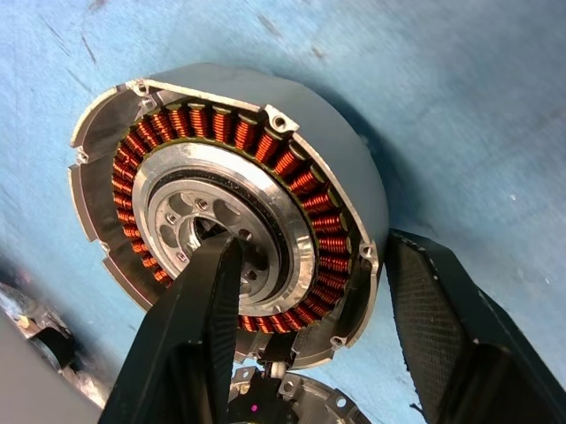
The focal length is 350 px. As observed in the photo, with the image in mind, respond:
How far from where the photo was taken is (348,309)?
10.6 cm

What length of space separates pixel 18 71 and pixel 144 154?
4.91 inches

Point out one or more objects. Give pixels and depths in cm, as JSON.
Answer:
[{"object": "motor housing", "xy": [230, 221], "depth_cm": 9.8}]

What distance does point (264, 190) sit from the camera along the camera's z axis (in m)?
0.090

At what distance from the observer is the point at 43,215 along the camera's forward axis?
0.253m

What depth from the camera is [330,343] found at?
0.363 ft

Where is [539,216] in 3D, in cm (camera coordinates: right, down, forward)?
(6.4, 0.1, 8.6)

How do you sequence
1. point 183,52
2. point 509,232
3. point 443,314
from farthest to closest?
point 183,52, point 509,232, point 443,314

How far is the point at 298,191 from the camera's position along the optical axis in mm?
88

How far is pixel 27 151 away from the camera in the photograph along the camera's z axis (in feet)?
0.691

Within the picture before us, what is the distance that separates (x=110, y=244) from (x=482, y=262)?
0.126m

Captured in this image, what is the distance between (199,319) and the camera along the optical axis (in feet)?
0.212

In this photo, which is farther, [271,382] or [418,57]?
[271,382]

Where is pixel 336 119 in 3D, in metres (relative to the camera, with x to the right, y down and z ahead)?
(0.014, -0.025, 0.091)

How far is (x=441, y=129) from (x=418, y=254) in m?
0.032

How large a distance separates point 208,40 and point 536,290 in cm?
12.1

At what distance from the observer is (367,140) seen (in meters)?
0.096

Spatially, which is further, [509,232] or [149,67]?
[149,67]
